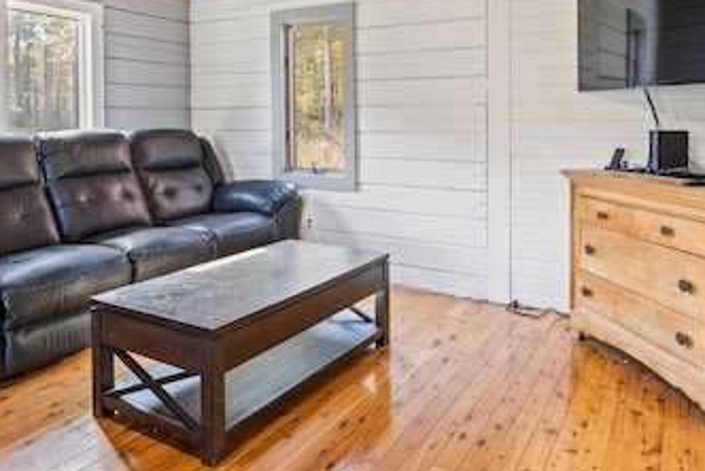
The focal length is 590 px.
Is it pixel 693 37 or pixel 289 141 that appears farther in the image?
pixel 289 141

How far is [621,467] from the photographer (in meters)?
2.10

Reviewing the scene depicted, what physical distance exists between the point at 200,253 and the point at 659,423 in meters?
2.44

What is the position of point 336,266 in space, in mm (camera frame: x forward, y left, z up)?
(2801, 74, -128)

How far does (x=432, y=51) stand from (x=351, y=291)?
189 cm

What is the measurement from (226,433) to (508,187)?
90.0 inches

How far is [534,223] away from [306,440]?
6.67 feet

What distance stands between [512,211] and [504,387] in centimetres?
133

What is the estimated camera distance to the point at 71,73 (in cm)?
409

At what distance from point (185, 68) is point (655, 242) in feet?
12.8

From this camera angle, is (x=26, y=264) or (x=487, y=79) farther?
(x=487, y=79)

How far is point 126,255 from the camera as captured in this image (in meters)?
3.11

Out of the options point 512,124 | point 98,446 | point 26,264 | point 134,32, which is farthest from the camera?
point 134,32

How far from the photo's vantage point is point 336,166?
14.7ft

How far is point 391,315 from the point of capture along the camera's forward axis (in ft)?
11.9

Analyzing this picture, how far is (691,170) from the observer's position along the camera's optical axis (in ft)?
9.75

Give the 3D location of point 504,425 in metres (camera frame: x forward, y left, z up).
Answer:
(2.37, -0.58, -0.71)

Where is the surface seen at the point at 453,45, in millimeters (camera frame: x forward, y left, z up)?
(3729, -663, 1256)

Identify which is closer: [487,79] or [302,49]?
[487,79]

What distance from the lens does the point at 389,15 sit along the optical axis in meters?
3.93

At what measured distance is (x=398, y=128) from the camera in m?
4.05

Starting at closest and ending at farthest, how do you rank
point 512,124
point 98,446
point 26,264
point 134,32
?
point 98,446 → point 26,264 → point 512,124 → point 134,32

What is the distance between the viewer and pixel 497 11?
3.52m
